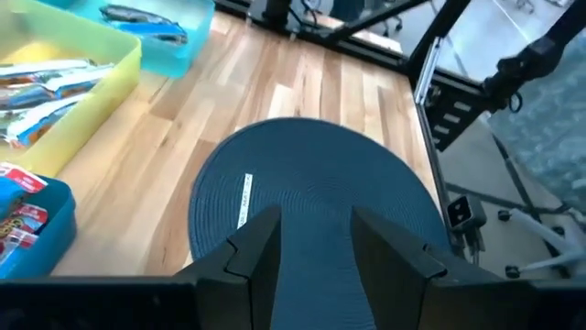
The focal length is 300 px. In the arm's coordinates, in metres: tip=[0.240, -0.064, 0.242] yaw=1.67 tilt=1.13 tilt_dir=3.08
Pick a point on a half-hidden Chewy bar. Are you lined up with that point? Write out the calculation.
Half-hidden Chewy bar: pixel (21, 183)
Where the gripper would land if lowered straight down: below the picture
Gap right in the picture ≈ -0.207 m
Gap up in the picture ≈ 0.106 m
Picture right, in the arm's axes = (cos(yaw), sin(yaw)) = (cos(1.67), sin(1.67)) = (-0.099, 0.995)
Picture up, in the arm's axes = (-sin(yaw), cos(yaw)) = (-0.995, -0.099)
Move = gap right × picture right + gap up × picture up = -0.207 × (-0.099, 0.995) + 0.106 × (-0.995, -0.099) = (-0.085, -0.216) m
Target = tip + move = (0.240, -0.064) + (-0.085, -0.216) = (0.155, -0.280) m
Distance to move = √((-0.085)² + (-0.216)²) = 0.232 m
Lined up (within 0.02 m)? 0.232 ≥ 0.02, so no
